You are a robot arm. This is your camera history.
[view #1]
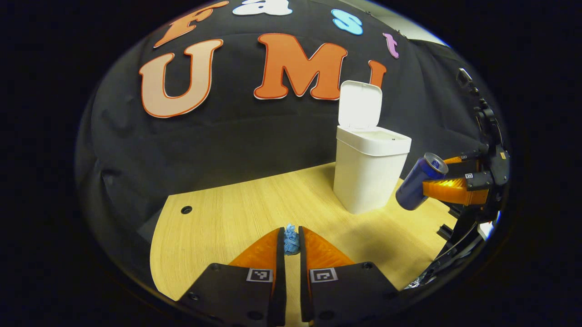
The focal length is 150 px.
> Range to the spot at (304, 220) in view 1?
The spot at (304, 220) in view 1 has a depth from the camera of 434 millimetres.
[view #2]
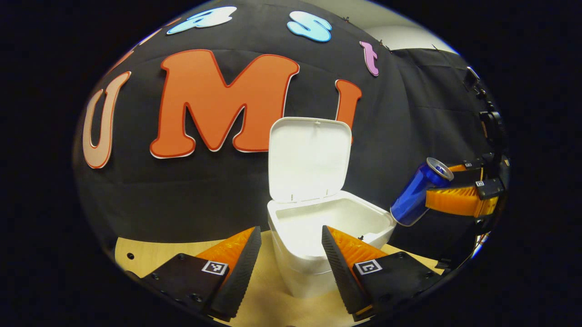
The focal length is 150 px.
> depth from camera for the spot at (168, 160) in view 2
Measured from the camera, the spot at (168, 160) in view 2 is 249 millimetres away.
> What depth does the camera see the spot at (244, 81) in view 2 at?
The spot at (244, 81) in view 2 sits 273 millimetres from the camera.
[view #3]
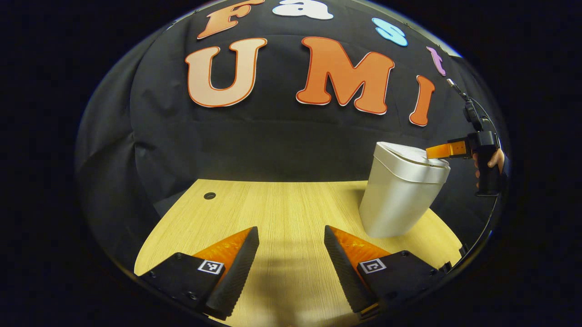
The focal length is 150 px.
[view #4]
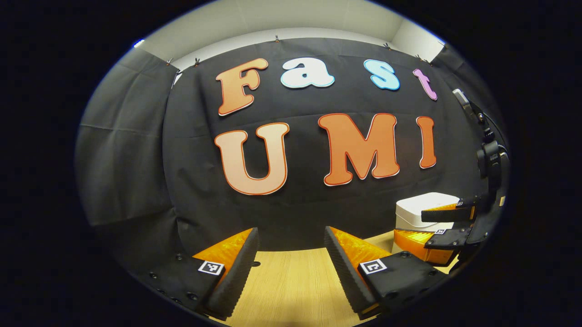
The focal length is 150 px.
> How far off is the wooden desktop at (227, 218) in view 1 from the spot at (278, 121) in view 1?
The actual distance between the spot at (278, 121) in view 1 and the wooden desktop at (227, 218) in view 1 is close to 424 millimetres.
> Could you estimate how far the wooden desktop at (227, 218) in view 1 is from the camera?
The wooden desktop at (227, 218) in view 1 appears at a camera distance of 438 millimetres.
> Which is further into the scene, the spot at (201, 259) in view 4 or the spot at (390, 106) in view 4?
From the camera's viewpoint, the farther of the spot at (201, 259) in view 4 and the spot at (390, 106) in view 4 is the spot at (390, 106) in view 4.
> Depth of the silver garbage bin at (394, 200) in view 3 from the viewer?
The silver garbage bin at (394, 200) in view 3 has a depth from the camera of 276 millimetres.
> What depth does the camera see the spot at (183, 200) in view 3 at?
Relative to the camera, the spot at (183, 200) in view 3 sits at a depth of 485 millimetres.
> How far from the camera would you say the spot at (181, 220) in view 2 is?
Relative to the camera, the spot at (181, 220) in view 2 sits at a depth of 308 millimetres.
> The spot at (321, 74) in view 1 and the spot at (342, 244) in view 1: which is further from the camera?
Comparing the spot at (321, 74) in view 1 with the spot at (342, 244) in view 1, the object at greater depth is the spot at (321, 74) in view 1.
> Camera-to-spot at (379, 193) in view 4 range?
The camera sees the spot at (379, 193) in view 4 at a depth of 524 millimetres.
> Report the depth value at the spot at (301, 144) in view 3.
From where the picture was taken, the spot at (301, 144) in view 3 is about 519 millimetres away.
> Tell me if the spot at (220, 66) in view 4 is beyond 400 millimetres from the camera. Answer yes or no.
Yes.
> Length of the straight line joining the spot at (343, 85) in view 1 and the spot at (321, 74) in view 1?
The estimated distance from the spot at (321, 74) in view 1 to the spot at (343, 85) in view 1 is 113 millimetres.
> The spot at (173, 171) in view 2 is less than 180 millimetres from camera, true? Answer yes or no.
No.
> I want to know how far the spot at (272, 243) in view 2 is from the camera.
The spot at (272, 243) in view 2 sits 457 millimetres from the camera.
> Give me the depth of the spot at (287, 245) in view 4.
The spot at (287, 245) in view 4 has a depth from the camera of 593 millimetres.
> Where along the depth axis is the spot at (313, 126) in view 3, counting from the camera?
Measured from the camera, the spot at (313, 126) in view 3 is 476 millimetres away.
